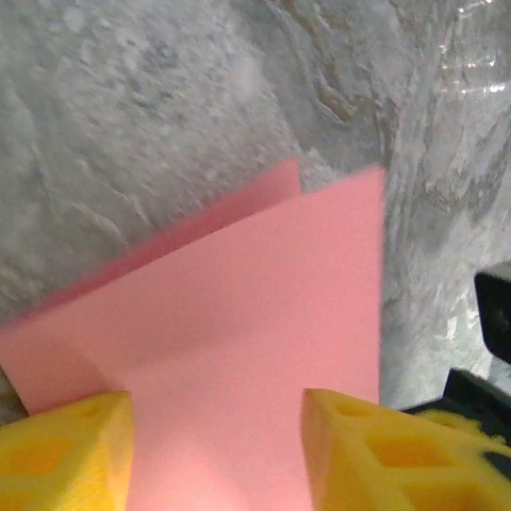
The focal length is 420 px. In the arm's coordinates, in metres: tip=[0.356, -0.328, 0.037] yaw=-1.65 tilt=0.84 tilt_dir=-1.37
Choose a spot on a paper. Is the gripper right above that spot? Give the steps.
Paper: at (258, 313)
Spot straight below the gripper: (159, 381)
Offset right in the picture: about 0.040 m
Offset up in the picture: about 0.007 m
Picture right, in the arm's axes = (cos(yaw), sin(yaw)) = (cos(-1.65), sin(-1.65)) = (-0.079, -0.997)
Picture up, in the arm's axes = (-sin(yaw), cos(yaw)) = (0.997, -0.079)
Move = offset right * picture right + offset up * picture up = 0.040 * (-0.079, -0.997) + 0.007 * (0.997, -0.079) = (0.004, -0.040) m
New position = tip + move = (0.356, -0.328) + (0.004, -0.040) = (0.360, -0.368) m
Length of the move = sqrt(0.004^2 + (-0.040)^2) = 0.040 m
Lined up (within 0.02 m)? 0.040 >= 0.02, so no
